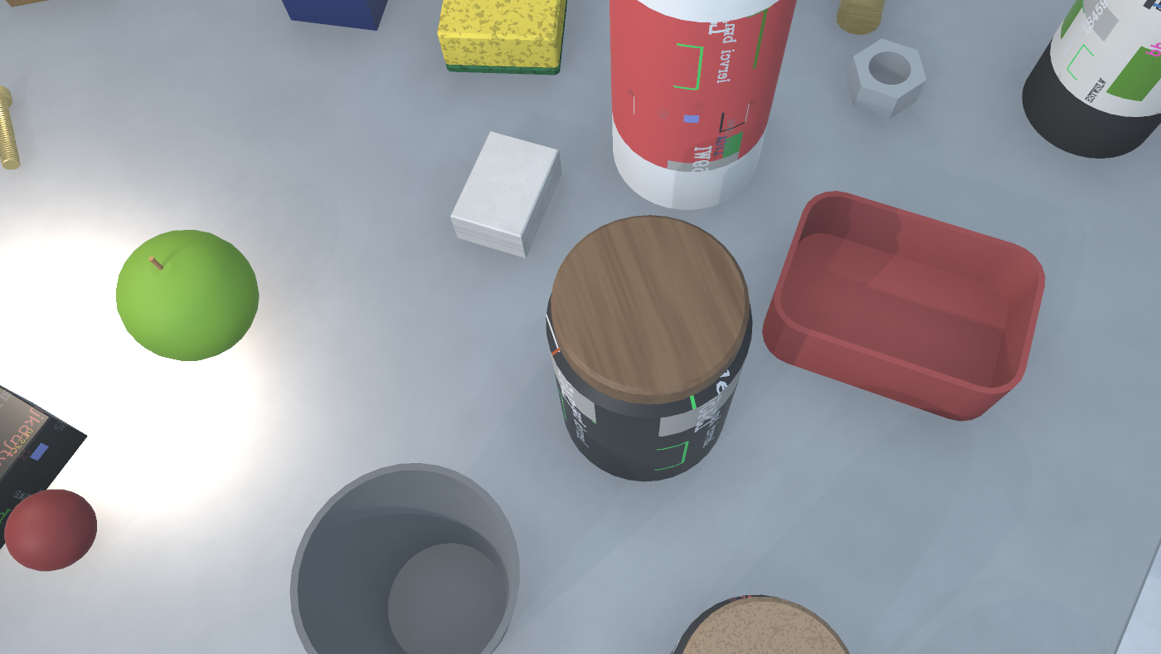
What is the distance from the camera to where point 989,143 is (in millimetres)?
536

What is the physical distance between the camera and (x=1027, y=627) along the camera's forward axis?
1.408 ft

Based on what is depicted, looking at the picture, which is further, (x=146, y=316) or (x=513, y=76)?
(x=513, y=76)

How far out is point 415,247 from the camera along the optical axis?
0.526 m

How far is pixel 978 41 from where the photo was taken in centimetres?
56.6

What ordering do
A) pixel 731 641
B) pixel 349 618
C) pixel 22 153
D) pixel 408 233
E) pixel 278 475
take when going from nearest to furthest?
1. pixel 731 641
2. pixel 349 618
3. pixel 278 475
4. pixel 408 233
5. pixel 22 153

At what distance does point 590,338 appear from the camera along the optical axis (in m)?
0.356

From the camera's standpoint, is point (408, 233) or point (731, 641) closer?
point (731, 641)

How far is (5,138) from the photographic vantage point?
21.91 inches

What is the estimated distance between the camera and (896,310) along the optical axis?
49.3cm

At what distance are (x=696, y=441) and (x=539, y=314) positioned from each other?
0.436 feet

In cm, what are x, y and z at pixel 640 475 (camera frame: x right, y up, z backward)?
(3.0, -7.4, -44.9)

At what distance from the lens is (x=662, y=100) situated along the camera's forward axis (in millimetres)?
441

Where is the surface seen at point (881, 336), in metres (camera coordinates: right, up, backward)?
(0.162, -0.005, -0.488)

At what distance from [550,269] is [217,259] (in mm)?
177

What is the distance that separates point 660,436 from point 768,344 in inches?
4.99

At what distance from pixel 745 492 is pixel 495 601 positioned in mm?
136
